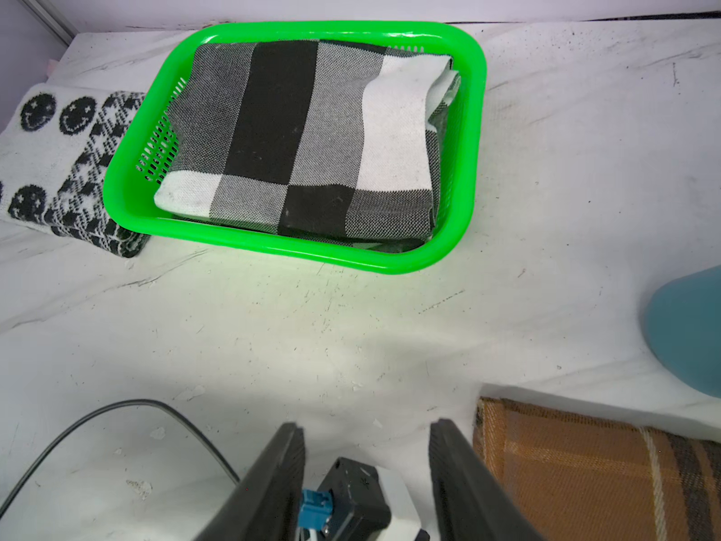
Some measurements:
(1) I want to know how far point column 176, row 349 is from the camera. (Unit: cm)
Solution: 35.6 centimeters.
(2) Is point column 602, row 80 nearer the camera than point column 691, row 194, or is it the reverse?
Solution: Point column 691, row 194 is closest.
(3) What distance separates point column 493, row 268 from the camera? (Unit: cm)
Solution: Point column 493, row 268 sits about 32.8 centimeters away.
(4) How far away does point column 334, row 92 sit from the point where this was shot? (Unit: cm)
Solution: Roughly 33.3 centimeters from the viewpoint.
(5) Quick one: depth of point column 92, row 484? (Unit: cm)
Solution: Somewhere near 32.1 centimeters.
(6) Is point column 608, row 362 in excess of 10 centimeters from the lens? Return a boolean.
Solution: True
